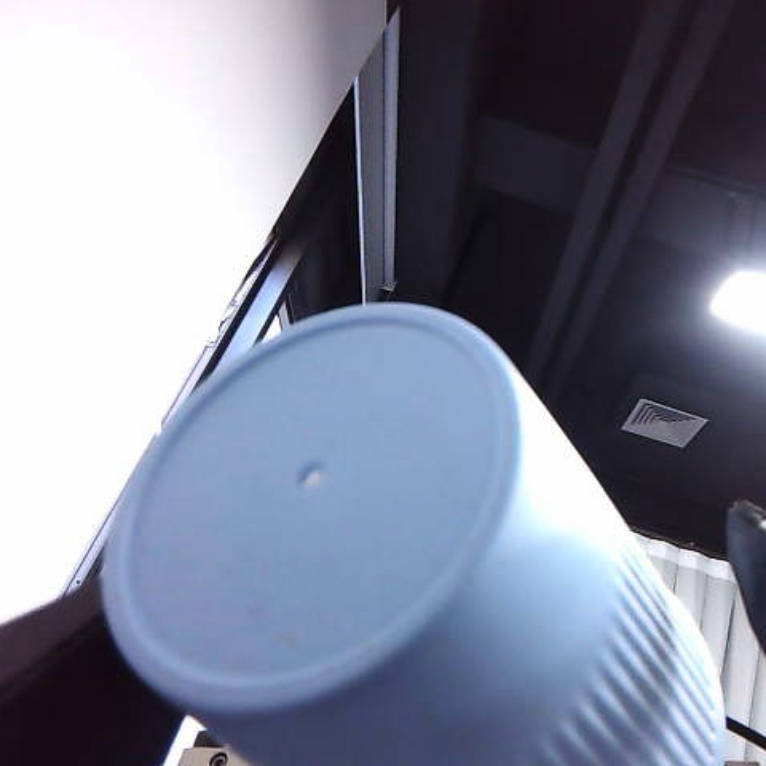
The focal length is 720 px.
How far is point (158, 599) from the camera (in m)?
0.079
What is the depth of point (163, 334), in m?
1.329
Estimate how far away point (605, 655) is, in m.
0.084
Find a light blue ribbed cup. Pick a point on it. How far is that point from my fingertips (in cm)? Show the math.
Where the fingertips would meet: at (485, 530), depth ≈ 13.3 cm
Light blue ribbed cup: at (361, 543), depth ≈ 7.6 cm
Forward = object depth - fingertip depth = 7.6 - 13.3 = -5.7 cm
Right of the fingertips ≈ -1.3 cm
Down from the fingertips ≈ -1.0 cm
Straight-line distance = sqrt(forward^2 + right^2 + down^2) = sqrt((-5.7)^2 + (-1.3)^2 + (-1.0)^2) = 5.9 cm
